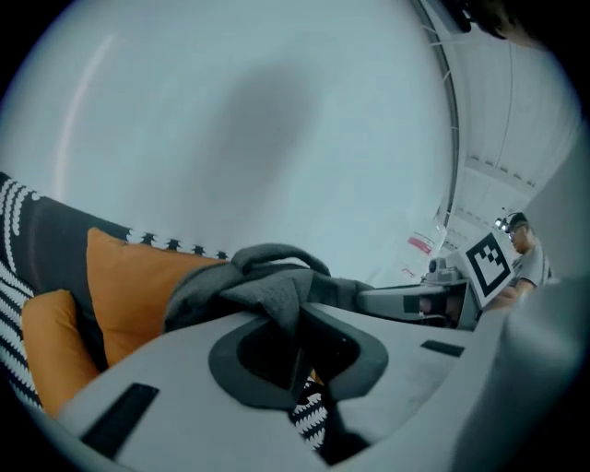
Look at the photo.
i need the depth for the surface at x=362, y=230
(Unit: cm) 74.1 centimeters
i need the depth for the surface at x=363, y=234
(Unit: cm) 76.3 centimeters
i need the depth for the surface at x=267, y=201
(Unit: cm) 39.8 centimeters
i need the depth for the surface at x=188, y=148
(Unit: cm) 23.8 centimeters
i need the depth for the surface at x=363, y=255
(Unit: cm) 89.2 centimeters
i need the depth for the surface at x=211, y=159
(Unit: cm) 27.5 centimeters
